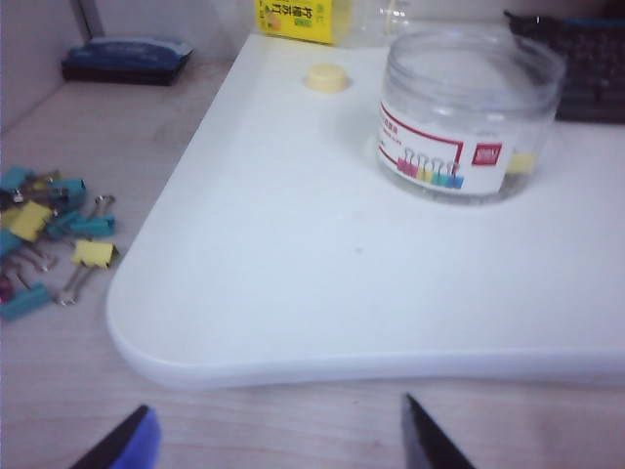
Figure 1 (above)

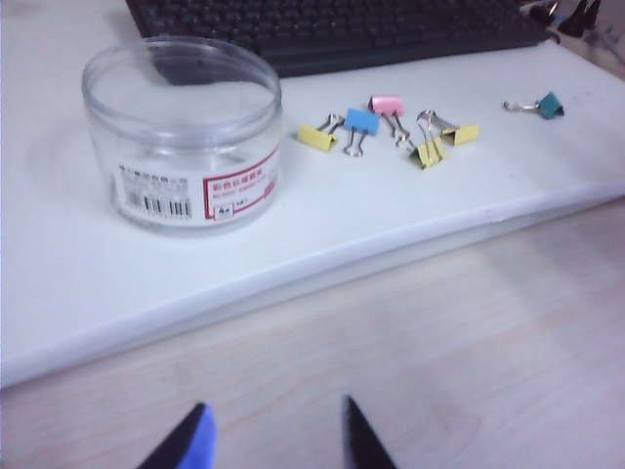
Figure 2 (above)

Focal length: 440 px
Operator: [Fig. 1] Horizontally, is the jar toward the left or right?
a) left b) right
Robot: b
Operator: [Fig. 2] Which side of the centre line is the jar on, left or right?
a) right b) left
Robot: b
